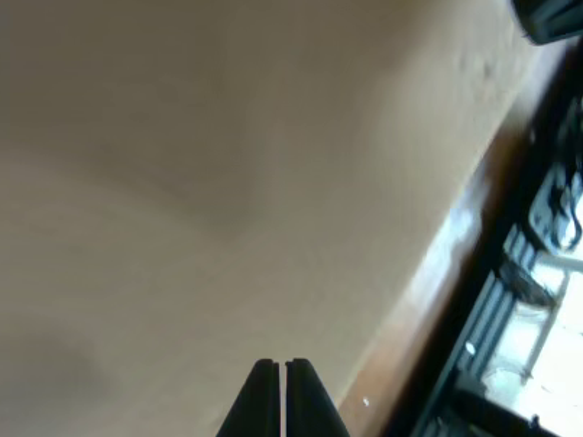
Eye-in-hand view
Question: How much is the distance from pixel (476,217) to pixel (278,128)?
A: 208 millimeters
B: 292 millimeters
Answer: A: 208 millimeters

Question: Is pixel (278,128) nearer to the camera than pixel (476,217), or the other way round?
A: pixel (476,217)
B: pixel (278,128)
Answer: B: pixel (278,128)

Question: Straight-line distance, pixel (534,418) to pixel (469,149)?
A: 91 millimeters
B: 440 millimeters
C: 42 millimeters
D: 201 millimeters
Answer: D: 201 millimeters

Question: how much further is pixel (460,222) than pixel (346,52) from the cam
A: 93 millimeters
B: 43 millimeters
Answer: A: 93 millimeters

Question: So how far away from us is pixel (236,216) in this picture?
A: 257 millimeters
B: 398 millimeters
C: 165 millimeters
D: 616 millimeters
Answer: A: 257 millimeters

